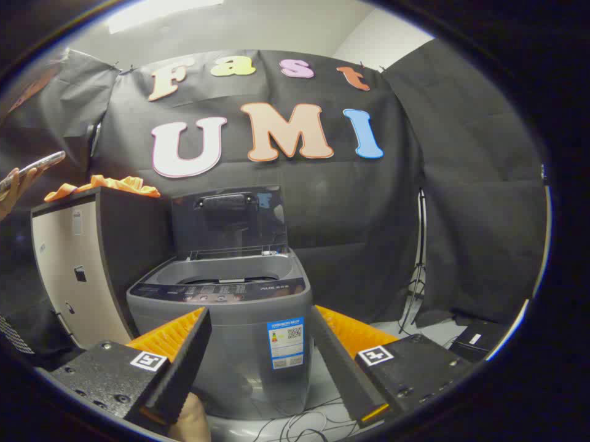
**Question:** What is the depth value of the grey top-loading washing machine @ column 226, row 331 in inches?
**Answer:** About 11.1 inches.

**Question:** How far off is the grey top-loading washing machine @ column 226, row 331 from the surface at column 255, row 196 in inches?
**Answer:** About 16.8 inches.

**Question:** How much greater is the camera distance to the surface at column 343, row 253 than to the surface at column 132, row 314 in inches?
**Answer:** About 20.6 inches.

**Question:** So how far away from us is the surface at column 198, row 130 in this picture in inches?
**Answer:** About 25.1 inches.

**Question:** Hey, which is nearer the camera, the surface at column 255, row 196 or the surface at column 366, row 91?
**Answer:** The surface at column 255, row 196.

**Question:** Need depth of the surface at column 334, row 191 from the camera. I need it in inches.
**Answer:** About 30.1 inches.

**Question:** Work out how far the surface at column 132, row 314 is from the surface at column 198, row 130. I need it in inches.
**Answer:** About 28.8 inches.

